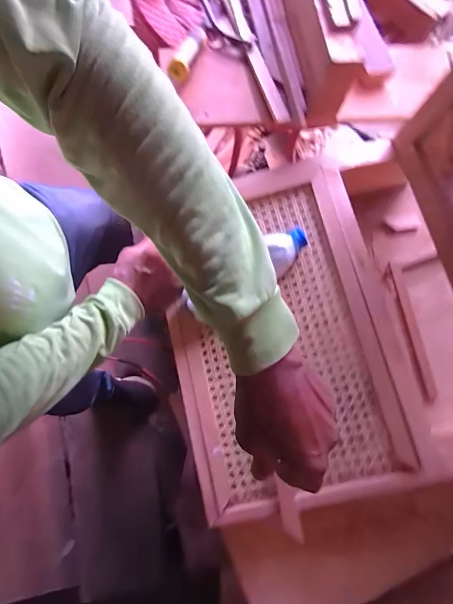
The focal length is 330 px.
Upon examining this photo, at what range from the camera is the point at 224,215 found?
22.4cm

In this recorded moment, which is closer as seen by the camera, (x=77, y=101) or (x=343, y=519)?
(x=77, y=101)

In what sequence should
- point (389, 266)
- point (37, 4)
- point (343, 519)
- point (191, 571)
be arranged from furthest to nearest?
point (191, 571) > point (389, 266) > point (343, 519) > point (37, 4)

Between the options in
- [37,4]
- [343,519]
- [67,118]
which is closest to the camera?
[37,4]

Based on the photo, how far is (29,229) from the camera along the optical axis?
0.439 metres

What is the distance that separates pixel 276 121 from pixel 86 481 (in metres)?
1.498

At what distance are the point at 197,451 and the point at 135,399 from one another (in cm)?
82.9

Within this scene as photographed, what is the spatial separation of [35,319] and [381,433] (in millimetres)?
458

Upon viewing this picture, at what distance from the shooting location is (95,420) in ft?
5.106

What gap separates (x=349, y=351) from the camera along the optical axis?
451 millimetres

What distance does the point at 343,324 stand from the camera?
0.459m

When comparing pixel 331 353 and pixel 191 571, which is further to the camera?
pixel 191 571

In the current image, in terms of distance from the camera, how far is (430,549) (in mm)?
499

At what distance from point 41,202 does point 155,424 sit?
961 millimetres

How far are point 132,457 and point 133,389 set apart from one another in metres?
0.435

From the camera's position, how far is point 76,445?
147.5 centimetres

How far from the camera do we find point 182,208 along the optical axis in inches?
8.29

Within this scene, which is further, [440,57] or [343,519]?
[440,57]

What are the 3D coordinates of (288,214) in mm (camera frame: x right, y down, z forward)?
(95, -133, 497)

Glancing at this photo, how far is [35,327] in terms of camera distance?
390 millimetres

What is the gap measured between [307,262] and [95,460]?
1.403 metres

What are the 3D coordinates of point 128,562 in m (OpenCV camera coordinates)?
(-0.331, 0.879, 1.101)

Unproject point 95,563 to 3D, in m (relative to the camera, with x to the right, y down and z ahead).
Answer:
(-0.449, 0.891, 1.112)
